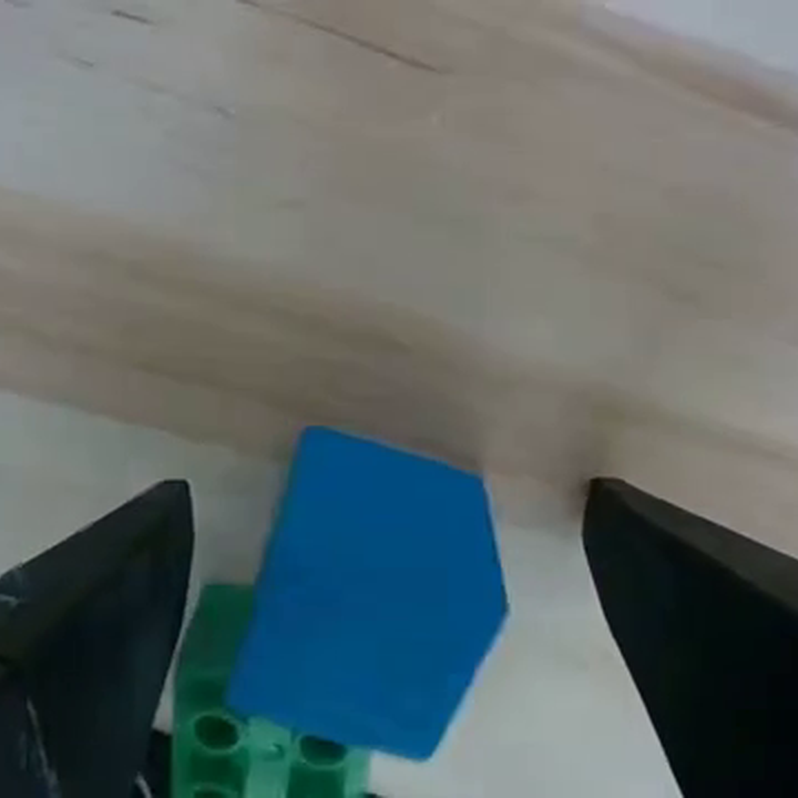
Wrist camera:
Would a ruler show the blue block near x=377, y=590 as wider than 1.4 cm?
a. Yes
b. No
Answer: a.
what is distance of the blue block near x=377, y=590 to the camera
a. 6 cm
b. 9 cm
Answer: b.
